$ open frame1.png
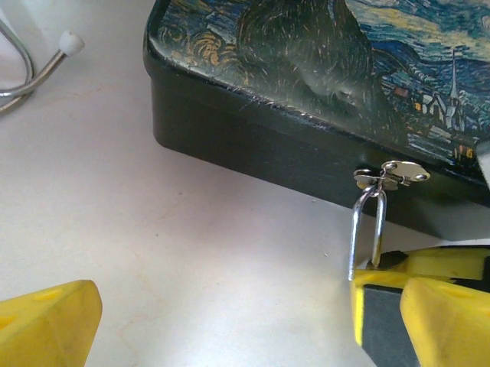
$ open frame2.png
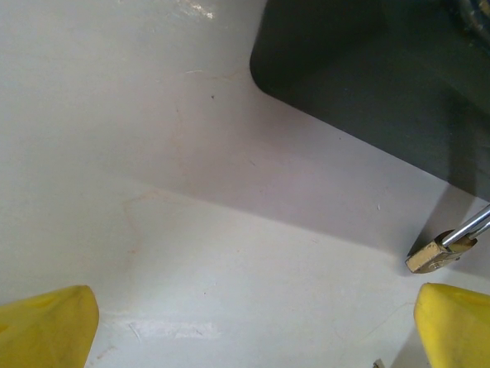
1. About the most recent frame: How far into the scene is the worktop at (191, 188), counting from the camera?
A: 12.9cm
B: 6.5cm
A
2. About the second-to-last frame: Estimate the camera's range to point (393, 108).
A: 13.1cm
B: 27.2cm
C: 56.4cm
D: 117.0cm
A
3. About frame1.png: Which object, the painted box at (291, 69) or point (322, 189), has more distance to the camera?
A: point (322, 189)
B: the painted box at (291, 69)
A
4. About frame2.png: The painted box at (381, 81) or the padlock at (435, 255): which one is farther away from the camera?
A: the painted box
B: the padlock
B
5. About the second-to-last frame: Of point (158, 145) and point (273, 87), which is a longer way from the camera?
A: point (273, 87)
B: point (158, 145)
B
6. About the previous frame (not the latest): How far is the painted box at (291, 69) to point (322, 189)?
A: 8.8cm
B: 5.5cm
A
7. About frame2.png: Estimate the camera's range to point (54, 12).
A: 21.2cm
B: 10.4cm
B
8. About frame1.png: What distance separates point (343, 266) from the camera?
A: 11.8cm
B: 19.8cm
B
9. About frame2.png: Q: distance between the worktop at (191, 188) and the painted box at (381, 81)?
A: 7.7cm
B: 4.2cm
A
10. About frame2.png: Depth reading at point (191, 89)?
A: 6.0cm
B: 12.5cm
B
